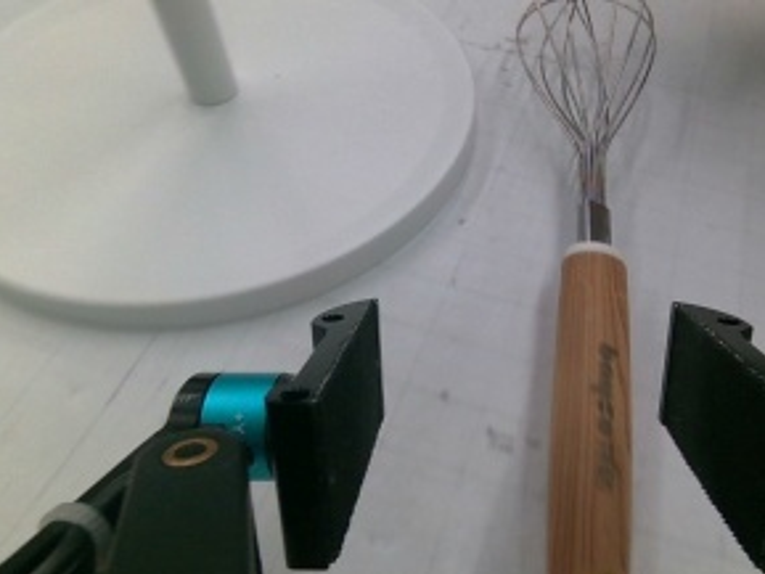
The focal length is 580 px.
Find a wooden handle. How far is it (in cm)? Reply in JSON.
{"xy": [591, 427], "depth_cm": 14.5}
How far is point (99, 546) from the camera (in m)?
0.068
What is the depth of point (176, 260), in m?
0.180
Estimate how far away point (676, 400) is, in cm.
10.5
